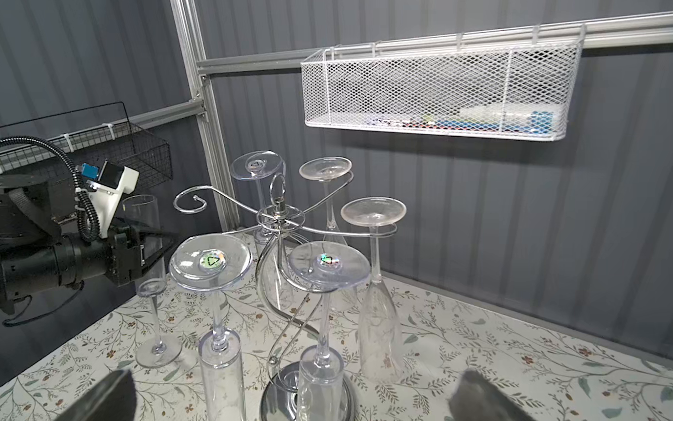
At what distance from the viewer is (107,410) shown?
0.234 feet

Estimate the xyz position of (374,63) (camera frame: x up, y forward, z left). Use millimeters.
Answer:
(214, 514, -54)

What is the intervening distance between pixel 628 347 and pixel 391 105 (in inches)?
21.97

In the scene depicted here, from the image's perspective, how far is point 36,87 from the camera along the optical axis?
1.866 feet

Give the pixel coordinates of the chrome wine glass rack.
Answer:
(280, 415)

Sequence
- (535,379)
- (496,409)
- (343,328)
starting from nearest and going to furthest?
(496,409), (535,379), (343,328)

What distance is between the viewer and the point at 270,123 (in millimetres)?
833

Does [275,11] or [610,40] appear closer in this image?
[610,40]

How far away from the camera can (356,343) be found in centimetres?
62.6

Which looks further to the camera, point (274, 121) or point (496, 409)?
point (274, 121)

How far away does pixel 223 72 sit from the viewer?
841 millimetres

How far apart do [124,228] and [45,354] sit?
0.548 meters

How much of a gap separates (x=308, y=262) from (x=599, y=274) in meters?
0.556

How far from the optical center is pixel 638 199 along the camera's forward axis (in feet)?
1.762

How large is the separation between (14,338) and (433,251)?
0.903m

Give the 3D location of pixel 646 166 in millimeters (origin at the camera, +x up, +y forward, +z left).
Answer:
(58, 516, -426)

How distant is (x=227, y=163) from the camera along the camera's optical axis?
98.3 cm

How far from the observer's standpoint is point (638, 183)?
529mm
